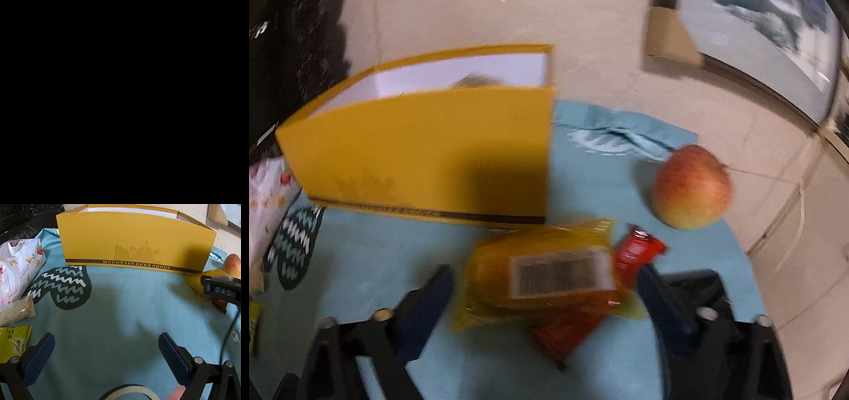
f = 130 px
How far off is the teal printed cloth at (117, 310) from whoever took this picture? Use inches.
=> The camera depth at the teal printed cloth at (117, 310) is 8 in.
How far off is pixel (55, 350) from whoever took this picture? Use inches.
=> The camera depth at pixel (55, 350) is 6 in.
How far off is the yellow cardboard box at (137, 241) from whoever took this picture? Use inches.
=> The camera depth at the yellow cardboard box at (137, 241) is 9 in.
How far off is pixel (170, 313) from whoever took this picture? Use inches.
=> The camera depth at pixel (170, 313) is 7 in.
